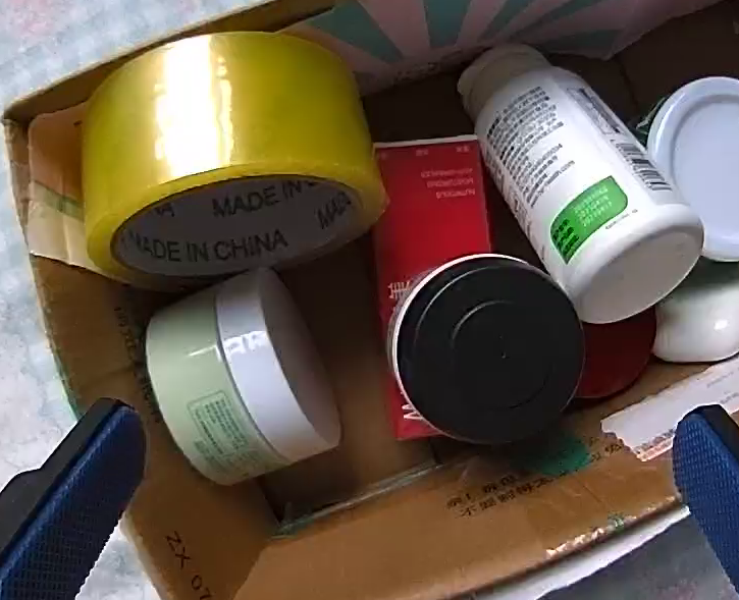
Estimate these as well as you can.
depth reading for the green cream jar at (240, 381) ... 0.189m
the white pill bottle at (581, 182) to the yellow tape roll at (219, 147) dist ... 0.102m
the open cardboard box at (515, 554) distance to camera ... 0.166m
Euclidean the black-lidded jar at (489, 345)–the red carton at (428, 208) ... 0.065m
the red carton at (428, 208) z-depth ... 0.213m
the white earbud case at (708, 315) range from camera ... 0.209m
